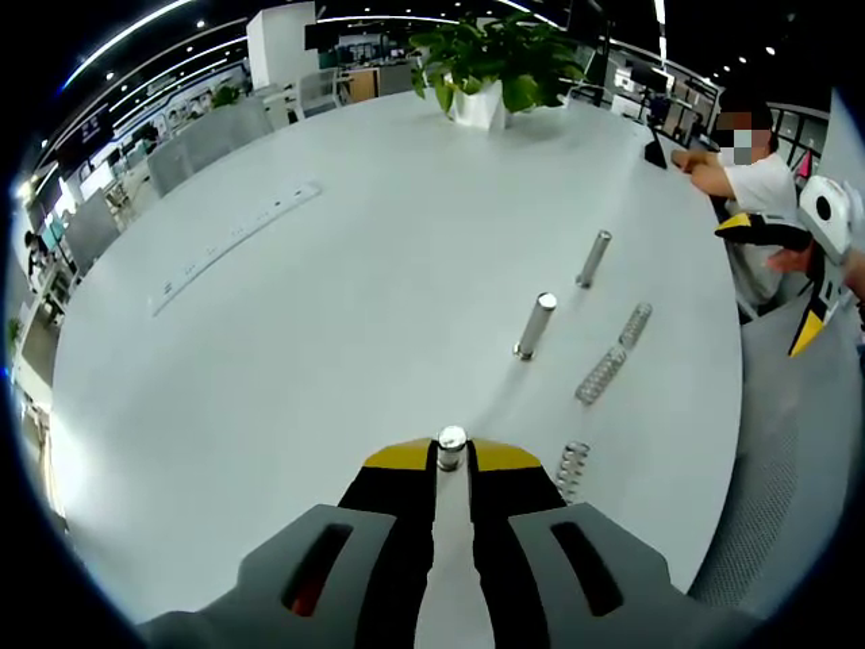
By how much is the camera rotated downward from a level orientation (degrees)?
about 54°

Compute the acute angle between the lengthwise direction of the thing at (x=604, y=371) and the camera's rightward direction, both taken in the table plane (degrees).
about 37°

